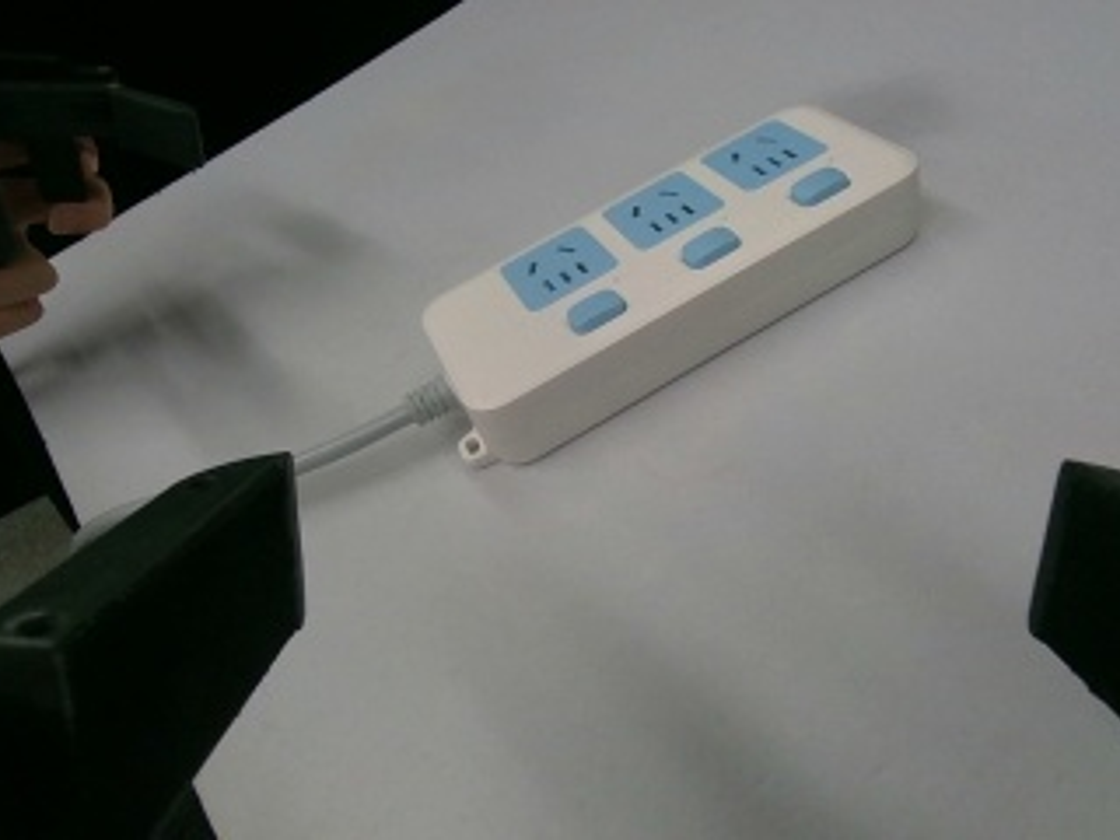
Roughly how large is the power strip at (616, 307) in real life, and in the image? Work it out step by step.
Physical size ≈ 16.5 cm
Edges: (456, 395), (901, 151)
Apparent size = √((901 - 456)² + (395 - 151)²) = 508 px
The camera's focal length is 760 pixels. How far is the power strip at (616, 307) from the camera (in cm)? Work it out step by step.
Depth = focal length · physical size / apparent size = 760 · 16.5 / 508 = 24.7 cm
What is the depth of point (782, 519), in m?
0.20
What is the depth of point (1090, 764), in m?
0.15
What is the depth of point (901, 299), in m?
0.24
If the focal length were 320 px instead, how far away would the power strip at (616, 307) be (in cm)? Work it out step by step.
Depth = focal length · physical size / apparent size = 320 · 16.5 / 508 = 10.4 cm
